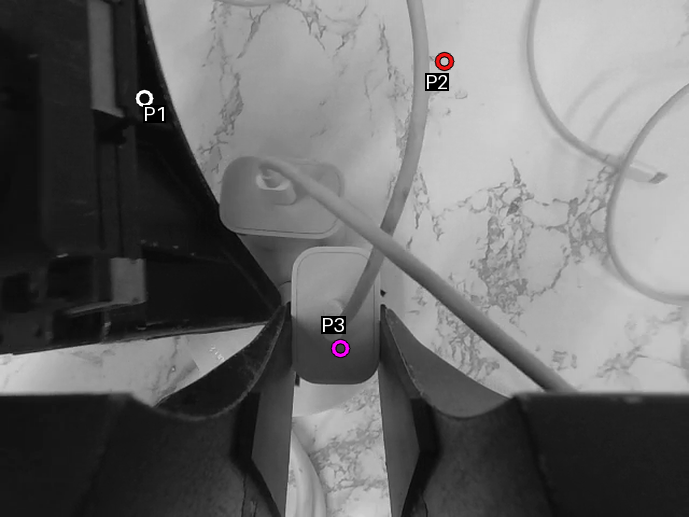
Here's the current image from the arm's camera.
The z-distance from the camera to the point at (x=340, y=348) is 5.3 inches.
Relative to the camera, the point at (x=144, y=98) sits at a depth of 4.9 inches.
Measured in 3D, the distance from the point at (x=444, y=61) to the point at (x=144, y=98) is 6.3 inches.
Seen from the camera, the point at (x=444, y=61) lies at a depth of 8.7 inches.
